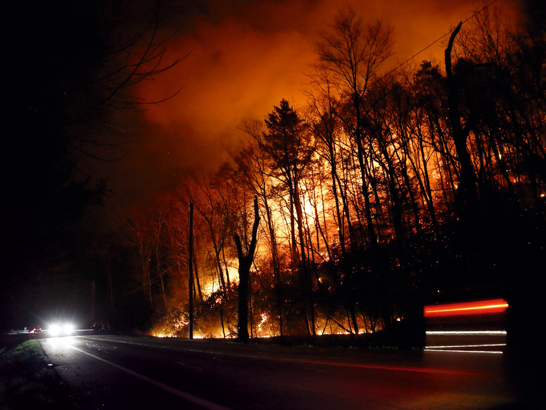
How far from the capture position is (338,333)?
20.3 meters

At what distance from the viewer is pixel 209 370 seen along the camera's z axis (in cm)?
928

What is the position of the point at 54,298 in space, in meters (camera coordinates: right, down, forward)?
(-39.64, 17.02, 68.49)

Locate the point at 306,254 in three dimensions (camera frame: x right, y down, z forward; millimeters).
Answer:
(2498, 3639, 27911)

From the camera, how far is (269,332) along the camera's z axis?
87.9 ft

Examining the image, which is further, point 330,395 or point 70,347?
point 70,347

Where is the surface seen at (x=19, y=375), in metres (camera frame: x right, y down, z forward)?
(-7.25, 4.87, 10.78)

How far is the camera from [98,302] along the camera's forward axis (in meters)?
67.6

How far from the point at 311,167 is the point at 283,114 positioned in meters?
4.01

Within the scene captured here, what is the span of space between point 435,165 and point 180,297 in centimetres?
3495

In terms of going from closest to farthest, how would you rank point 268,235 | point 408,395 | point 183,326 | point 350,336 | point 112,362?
point 408,395 < point 112,362 < point 350,336 < point 268,235 < point 183,326

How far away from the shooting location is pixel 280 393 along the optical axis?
5.81 m

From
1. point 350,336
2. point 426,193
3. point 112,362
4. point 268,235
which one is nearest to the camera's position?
point 112,362

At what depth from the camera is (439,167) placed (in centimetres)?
2506

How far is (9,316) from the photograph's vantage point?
16.1 m

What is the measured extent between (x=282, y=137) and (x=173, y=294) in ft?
114

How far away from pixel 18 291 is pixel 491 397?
1607 centimetres

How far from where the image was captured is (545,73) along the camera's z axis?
15.1 metres

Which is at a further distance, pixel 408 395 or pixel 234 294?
pixel 234 294

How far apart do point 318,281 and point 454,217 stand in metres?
8.03

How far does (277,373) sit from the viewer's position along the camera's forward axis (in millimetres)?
8023

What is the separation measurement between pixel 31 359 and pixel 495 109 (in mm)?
22476

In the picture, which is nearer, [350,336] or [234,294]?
[350,336]
